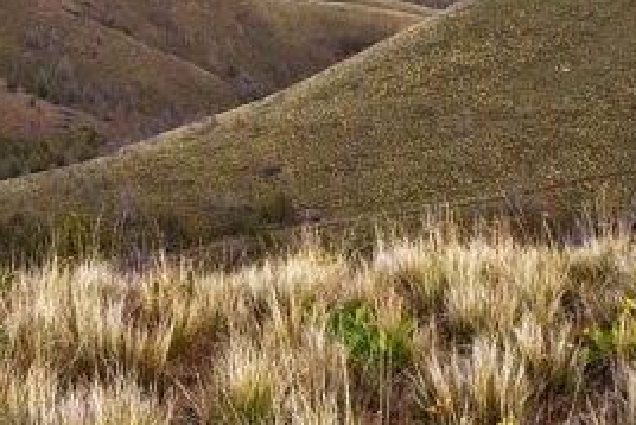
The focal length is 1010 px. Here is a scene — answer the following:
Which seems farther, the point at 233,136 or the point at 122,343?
the point at 233,136

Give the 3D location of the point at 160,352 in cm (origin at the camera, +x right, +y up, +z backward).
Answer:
(-93, -82, -619)

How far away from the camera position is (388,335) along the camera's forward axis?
233 inches

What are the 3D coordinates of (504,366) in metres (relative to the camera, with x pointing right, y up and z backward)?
(0.95, -0.78, -5.21)

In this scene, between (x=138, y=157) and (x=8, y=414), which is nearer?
(x=8, y=414)

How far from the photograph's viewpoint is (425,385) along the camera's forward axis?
5.39 m

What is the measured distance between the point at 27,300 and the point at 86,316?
3.45ft

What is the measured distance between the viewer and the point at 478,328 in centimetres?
659

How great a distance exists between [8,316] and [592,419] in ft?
13.4

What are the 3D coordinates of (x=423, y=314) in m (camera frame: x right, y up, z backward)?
(0.76, -0.73, -7.35)

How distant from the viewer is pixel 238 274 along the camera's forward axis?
918 centimetres

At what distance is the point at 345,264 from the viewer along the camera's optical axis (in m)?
9.04

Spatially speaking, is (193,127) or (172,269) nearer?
(172,269)

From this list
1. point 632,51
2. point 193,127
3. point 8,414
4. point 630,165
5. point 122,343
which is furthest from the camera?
point 193,127

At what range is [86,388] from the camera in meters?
5.54

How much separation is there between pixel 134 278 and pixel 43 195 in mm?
59300

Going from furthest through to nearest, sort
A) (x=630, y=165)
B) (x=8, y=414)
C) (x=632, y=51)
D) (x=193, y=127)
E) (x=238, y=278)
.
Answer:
(x=193, y=127) → (x=632, y=51) → (x=630, y=165) → (x=238, y=278) → (x=8, y=414)

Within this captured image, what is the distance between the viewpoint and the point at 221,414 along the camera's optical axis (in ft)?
16.4

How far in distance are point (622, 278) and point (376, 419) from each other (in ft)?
10.9

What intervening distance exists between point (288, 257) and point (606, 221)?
309 centimetres

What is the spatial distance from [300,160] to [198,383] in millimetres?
54314

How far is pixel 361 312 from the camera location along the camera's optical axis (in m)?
6.30

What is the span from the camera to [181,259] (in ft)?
31.1
